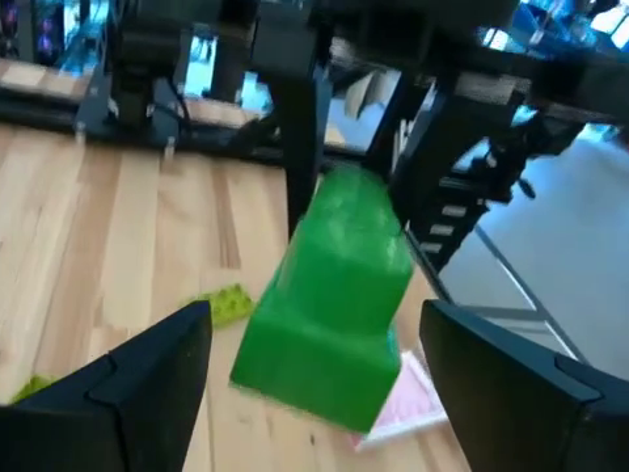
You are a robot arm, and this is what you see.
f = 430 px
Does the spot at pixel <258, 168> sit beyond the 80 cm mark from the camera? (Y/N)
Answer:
N.
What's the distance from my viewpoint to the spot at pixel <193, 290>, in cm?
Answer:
38.8 cm.
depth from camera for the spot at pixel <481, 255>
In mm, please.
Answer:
2367 mm.
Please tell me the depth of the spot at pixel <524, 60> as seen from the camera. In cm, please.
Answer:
15.3 cm.
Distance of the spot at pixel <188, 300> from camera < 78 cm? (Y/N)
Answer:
Y.
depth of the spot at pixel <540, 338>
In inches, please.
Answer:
76.7 in.
